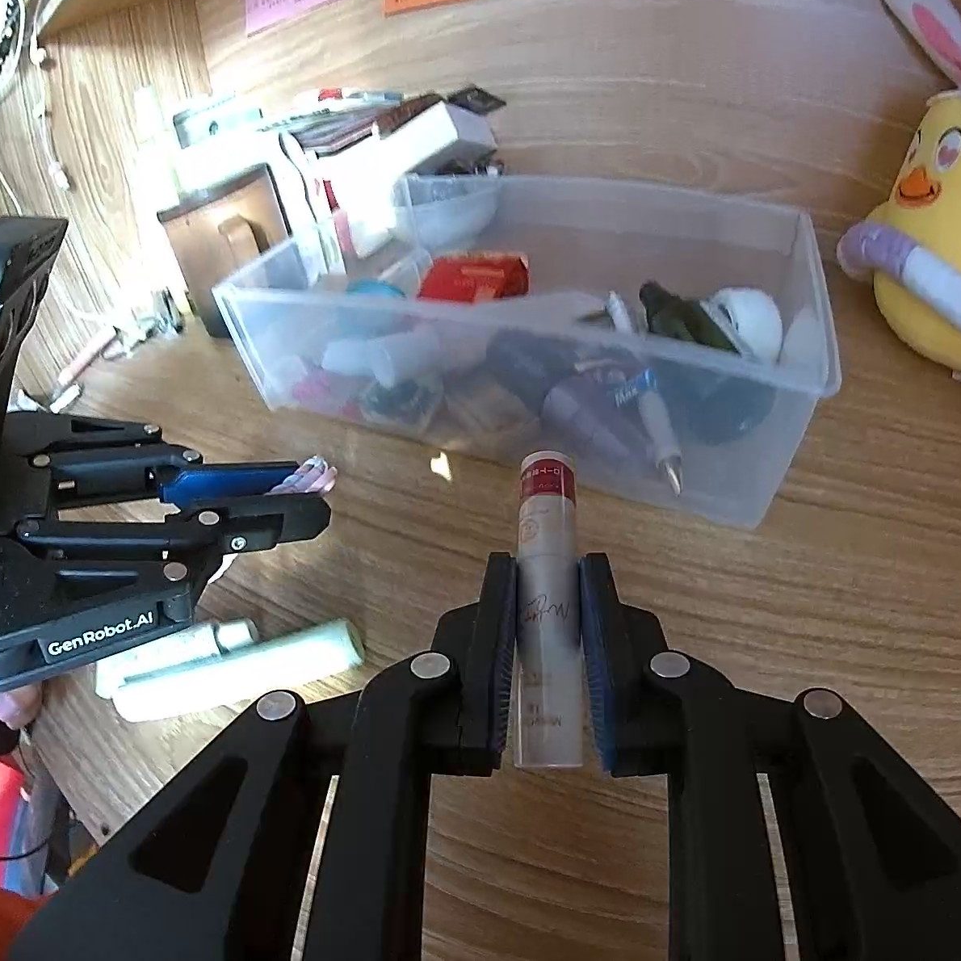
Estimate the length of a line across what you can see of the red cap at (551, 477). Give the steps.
Real size ≈ 1.5 cm
Edges: (521, 475), (574, 479)
Size in the image = √((574 - 521)² + (479 - 475)²) = 53 px
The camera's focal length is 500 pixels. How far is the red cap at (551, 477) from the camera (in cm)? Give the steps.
Depth = focal length · real size / size in the image = 500 · 1.5 / 53 = 14.2 cm
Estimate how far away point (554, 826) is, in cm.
10.9
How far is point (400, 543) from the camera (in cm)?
18.3
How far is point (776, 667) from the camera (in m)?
0.136
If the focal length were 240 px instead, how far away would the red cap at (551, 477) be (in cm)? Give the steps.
Depth = focal length · real size / size in the image = 240 · 1.5 / 53 = 6.8 cm
